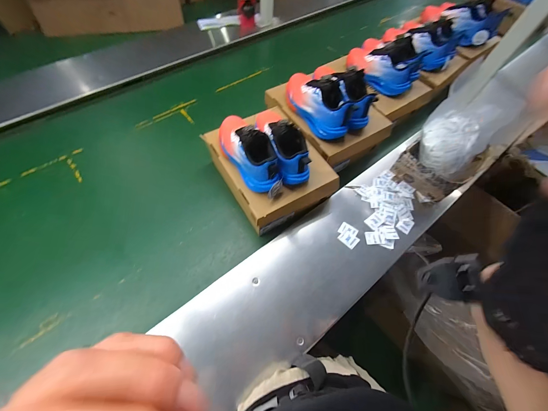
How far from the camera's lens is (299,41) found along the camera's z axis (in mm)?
1036

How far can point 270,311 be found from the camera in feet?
1.800

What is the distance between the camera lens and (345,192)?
0.701 metres

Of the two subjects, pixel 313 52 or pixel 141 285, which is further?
pixel 313 52

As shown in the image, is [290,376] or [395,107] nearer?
[290,376]

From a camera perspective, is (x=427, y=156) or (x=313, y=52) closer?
(x=427, y=156)

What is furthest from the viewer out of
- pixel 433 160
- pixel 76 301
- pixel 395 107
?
pixel 395 107

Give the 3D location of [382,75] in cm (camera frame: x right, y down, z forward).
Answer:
(34.4, -41.1, 76.9)

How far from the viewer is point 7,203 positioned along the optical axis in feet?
2.172

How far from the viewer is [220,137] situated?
62.1 centimetres

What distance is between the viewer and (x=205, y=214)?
0.675m

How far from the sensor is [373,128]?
70.9 cm

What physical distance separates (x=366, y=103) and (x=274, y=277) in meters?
0.491

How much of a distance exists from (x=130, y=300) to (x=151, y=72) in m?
0.812

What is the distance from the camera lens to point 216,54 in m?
0.981

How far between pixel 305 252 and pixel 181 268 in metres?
0.308

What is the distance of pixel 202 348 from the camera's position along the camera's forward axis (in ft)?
1.631

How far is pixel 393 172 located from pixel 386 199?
12.0 centimetres

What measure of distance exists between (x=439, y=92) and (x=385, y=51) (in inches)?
9.44

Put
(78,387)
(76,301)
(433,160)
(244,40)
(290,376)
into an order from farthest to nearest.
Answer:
(244,40)
(433,160)
(76,301)
(290,376)
(78,387)

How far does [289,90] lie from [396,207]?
0.451 metres

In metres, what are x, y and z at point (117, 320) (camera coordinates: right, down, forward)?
(-0.336, 0.248, 0.523)

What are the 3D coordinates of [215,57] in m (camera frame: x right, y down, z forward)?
(-0.233, -0.585, 0.962)
